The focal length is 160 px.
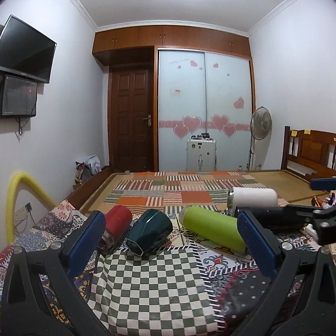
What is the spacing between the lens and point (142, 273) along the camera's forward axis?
0.768 ft

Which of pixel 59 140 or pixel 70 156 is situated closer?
pixel 59 140

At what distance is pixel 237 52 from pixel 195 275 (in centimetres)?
285.9

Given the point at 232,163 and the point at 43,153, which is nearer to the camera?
the point at 43,153

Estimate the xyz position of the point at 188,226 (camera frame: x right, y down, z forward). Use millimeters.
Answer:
(45, 133, 344)

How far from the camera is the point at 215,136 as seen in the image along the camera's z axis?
2262 millimetres

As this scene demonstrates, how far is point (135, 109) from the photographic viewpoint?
2.71 m

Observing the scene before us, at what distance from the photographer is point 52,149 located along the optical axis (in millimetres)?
1276

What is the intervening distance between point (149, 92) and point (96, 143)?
128.0 centimetres

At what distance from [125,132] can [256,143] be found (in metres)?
2.29

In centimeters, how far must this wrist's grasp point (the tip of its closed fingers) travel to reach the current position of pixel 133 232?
18.1

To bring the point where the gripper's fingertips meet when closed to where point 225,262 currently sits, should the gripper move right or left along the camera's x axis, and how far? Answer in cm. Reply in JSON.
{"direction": "right", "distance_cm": 10.4}

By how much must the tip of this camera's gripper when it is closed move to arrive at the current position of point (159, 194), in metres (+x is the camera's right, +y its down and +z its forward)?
(-0.058, 0.138, 0.903)

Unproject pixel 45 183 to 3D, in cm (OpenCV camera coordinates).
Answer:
(-115.3, 15.1, 115.6)

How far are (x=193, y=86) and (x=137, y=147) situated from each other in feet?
4.83

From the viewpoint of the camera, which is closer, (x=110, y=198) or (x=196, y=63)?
(x=110, y=198)

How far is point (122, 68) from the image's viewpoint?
98.56 inches

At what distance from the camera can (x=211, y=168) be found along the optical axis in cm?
196.0

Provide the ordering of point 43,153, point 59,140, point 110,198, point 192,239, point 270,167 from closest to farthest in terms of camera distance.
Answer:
1. point 192,239
2. point 110,198
3. point 43,153
4. point 59,140
5. point 270,167

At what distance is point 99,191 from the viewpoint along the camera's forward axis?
1.05 m

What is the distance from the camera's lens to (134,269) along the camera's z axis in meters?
0.24

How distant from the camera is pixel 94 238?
93 millimetres

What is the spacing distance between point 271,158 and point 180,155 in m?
1.32

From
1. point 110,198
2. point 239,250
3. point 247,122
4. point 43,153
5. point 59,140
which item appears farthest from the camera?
point 247,122

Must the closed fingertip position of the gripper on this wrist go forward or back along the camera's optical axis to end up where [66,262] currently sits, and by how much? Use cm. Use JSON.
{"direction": "back", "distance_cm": 7.0}

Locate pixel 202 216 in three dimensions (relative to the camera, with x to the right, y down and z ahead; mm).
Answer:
(73, 104, 326)

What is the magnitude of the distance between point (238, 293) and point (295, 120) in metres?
1.87
